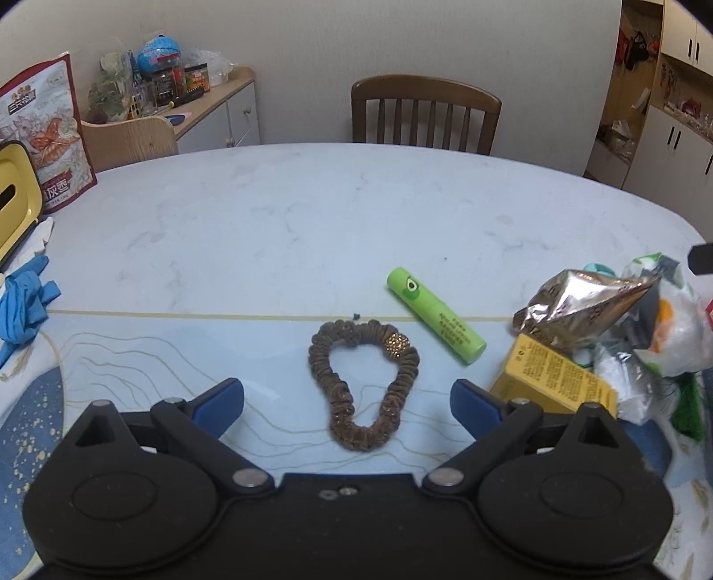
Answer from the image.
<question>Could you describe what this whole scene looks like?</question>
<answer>A dark gripper with two blue-padded jaws reaches over a pale, marble-look table in a home. A brown beaded or scrunchie-like loop lies between the jaws, with a green tube, a yellow box and crumpled shiny packaging to the right. A wooden chair, a cluttered side cabinet and white cupboards are in the background.</answer>
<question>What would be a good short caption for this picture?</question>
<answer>Gripper over a brown loop on a table</answer>
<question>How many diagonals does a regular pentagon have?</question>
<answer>Five</answer>
<question>What's the as-the-crow-flies distance from the point @ x=178, y=357 to the yellow box @ x=555, y=379 in millimetres?</question>
<answer>224</answer>
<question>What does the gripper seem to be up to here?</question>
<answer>Possibly reaching for the brown loop</answer>
<question>How far is the yellow box @ x=555, y=379 from me, looking through this camera in millimetres?</question>
<answer>150</answer>
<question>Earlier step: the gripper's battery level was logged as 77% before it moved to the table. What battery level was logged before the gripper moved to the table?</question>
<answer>The battery level was logged as 77%.</answer>
